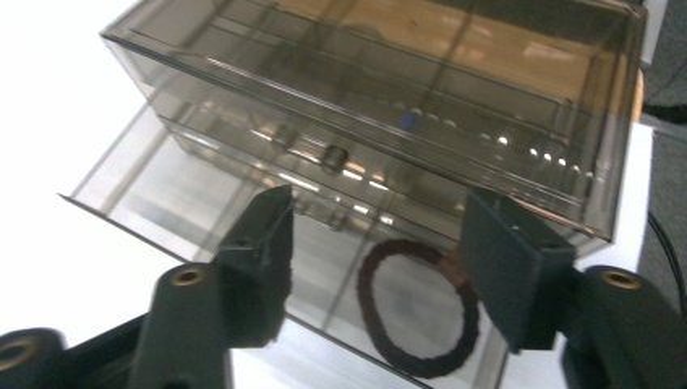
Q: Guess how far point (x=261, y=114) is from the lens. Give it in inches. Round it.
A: 6 inches
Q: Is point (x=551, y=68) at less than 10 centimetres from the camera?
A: No
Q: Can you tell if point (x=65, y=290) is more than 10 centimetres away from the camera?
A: Yes
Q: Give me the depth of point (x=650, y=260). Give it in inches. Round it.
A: 34 inches
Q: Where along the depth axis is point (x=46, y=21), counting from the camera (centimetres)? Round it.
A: 33 centimetres
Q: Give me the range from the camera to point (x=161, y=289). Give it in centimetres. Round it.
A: 6 centimetres
